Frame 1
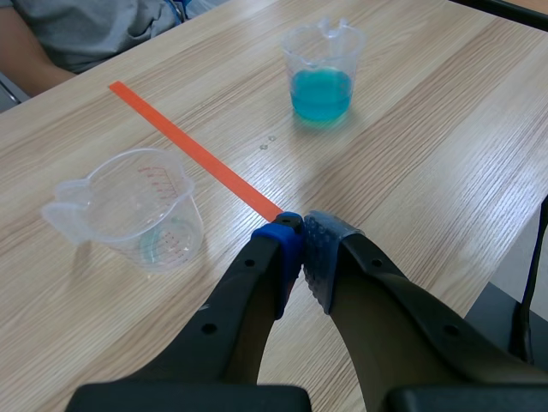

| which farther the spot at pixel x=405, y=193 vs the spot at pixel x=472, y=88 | the spot at pixel x=472, y=88 |
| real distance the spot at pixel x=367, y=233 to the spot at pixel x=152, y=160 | 0.22 meters |
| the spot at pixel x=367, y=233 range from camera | 0.34 meters |
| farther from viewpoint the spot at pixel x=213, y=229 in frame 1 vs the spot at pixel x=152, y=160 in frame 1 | the spot at pixel x=213, y=229 in frame 1 |
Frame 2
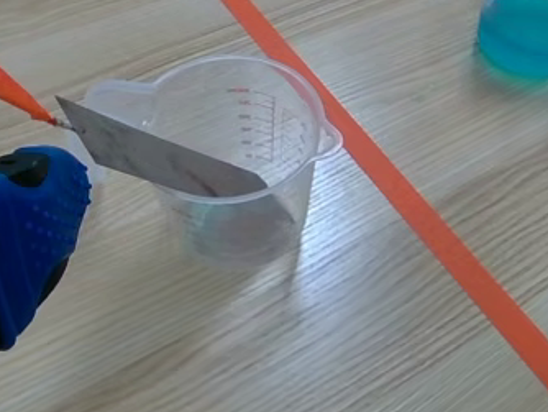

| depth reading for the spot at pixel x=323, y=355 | 0.34 meters |
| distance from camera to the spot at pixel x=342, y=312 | 0.35 meters |
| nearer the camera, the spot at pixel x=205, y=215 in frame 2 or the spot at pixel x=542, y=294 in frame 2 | the spot at pixel x=205, y=215 in frame 2 |
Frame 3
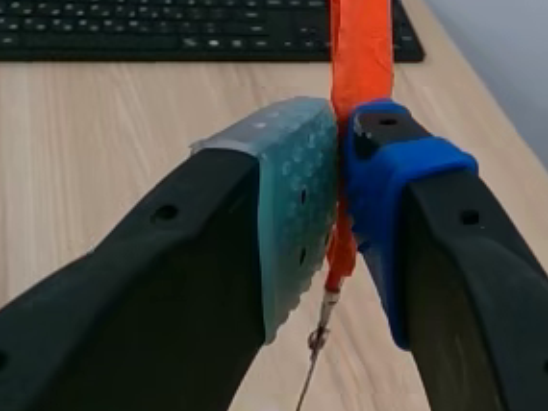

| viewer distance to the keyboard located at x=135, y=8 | 0.64 meters |
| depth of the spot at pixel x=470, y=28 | 0.78 meters |
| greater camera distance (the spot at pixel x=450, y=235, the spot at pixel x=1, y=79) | the spot at pixel x=1, y=79 |
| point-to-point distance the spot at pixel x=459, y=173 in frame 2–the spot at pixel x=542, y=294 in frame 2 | 0.09 meters |
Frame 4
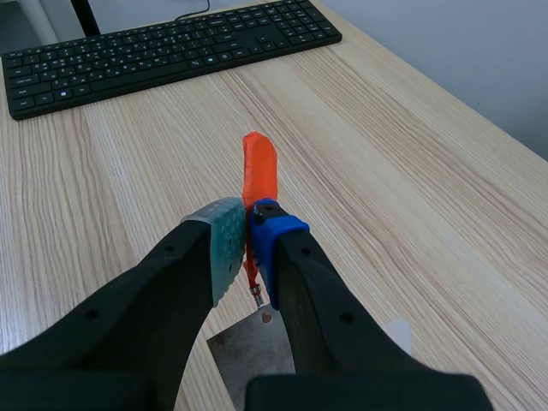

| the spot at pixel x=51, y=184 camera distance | 0.31 meters |
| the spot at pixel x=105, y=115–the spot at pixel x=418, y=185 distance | 0.34 meters |
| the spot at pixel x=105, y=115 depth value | 0.37 meters |
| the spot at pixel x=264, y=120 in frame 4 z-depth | 0.37 meters |
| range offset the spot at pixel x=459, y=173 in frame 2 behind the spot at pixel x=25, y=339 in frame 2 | 0.07 meters |
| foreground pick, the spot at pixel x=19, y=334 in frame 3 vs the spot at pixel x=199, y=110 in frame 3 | the spot at pixel x=19, y=334 in frame 3 |
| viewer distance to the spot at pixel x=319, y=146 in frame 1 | 0.41 meters |
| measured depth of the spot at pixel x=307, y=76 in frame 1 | 0.38 meters |
